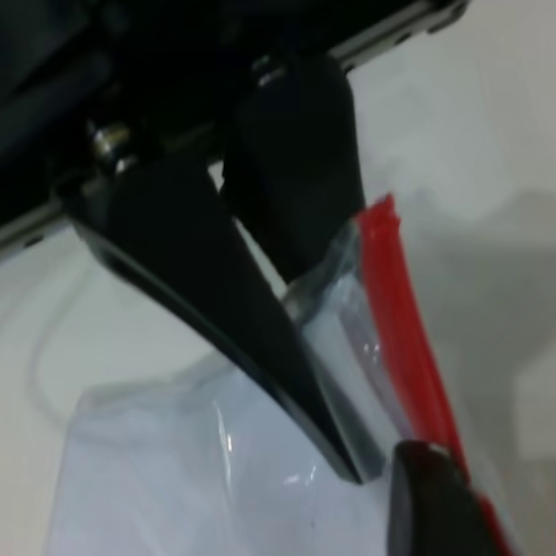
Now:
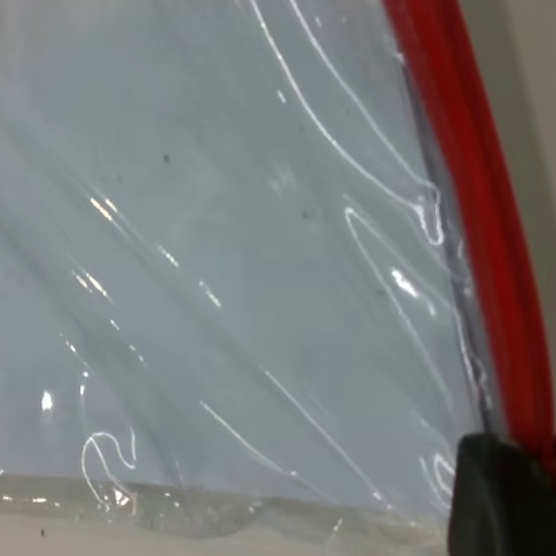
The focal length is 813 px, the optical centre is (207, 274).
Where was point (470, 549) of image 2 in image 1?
on the gripper
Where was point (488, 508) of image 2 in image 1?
on the gripper
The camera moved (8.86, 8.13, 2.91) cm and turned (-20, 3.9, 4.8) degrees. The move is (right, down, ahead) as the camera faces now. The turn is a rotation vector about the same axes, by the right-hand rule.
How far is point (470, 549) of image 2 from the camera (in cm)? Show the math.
In image 1: it moves with the camera, so can't triangulate
Depth by eye ≈ 11.4 cm
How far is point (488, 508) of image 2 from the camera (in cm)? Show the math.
In image 1: it moves with the camera, so can't triangulate
Depth by eye ≈ 10.5 cm
